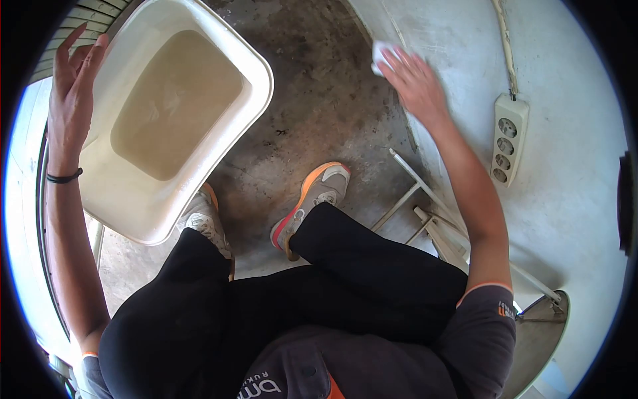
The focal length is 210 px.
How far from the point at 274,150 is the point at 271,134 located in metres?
0.037

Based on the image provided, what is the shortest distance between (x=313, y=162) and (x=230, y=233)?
11.23 inches

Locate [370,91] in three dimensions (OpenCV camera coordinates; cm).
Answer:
(12.7, -27.8, 44.3)

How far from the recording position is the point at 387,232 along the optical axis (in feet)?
2.863

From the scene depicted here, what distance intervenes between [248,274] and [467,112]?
750 millimetres

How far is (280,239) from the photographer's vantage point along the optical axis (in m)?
0.515

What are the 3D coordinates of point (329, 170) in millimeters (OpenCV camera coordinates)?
(24, -76, 467)

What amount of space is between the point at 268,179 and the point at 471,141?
484mm

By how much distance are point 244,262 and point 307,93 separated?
50.7 cm

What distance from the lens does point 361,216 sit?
28.32 inches

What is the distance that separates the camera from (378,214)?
0.757m

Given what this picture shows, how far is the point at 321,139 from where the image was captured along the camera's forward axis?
18.48 inches

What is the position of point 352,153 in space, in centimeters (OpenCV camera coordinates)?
(9.0, -13.5, 53.6)

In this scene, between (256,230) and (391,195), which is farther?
(391,195)

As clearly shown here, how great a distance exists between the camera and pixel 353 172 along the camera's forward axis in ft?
1.894

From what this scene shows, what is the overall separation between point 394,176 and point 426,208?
37.3cm

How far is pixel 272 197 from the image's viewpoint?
504mm

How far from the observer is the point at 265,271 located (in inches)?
25.65

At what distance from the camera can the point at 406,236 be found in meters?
1.005
